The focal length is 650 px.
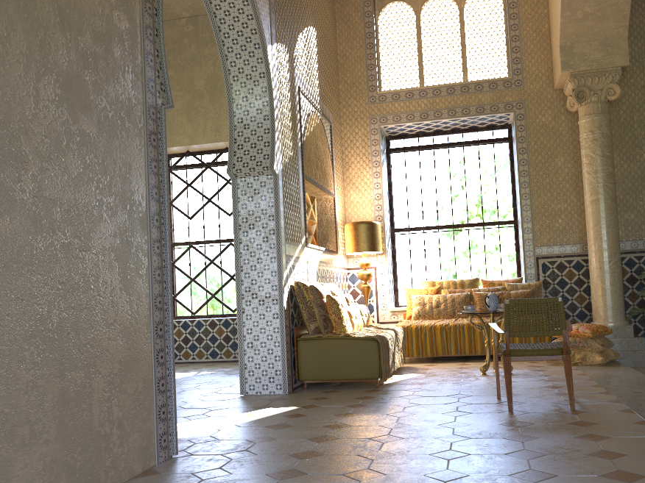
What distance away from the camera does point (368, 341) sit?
9212mm

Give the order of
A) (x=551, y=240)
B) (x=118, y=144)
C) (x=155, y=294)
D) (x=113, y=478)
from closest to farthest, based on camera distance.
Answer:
1. (x=113, y=478)
2. (x=118, y=144)
3. (x=155, y=294)
4. (x=551, y=240)

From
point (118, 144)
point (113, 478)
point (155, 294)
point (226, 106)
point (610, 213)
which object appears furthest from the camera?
point (226, 106)

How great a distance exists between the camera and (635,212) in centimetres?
1280

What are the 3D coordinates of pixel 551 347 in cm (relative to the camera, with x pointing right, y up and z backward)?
(256, -118, -717)

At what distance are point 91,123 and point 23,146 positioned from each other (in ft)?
2.71

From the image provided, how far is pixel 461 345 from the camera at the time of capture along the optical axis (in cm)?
1209

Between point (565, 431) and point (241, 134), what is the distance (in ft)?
19.5

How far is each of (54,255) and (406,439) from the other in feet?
11.1

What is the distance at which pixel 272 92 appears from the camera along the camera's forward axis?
30.6 feet

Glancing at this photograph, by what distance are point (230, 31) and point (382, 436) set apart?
5.95 metres

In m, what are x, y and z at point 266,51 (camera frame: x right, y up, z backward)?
(-0.77, 2.65, -9.18)

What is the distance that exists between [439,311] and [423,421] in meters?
6.27

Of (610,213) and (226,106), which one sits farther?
(226,106)

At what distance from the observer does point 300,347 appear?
371 inches

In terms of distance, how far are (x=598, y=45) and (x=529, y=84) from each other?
164 centimetres

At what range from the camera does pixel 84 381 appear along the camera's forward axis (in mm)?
4520

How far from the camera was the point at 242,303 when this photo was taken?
9.28 m

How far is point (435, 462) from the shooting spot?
196 inches

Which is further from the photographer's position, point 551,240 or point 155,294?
point 551,240

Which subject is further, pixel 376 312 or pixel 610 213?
pixel 376 312

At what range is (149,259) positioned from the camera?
5543mm

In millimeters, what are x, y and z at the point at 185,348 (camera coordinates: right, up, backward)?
(-3106, -2421, -14790)
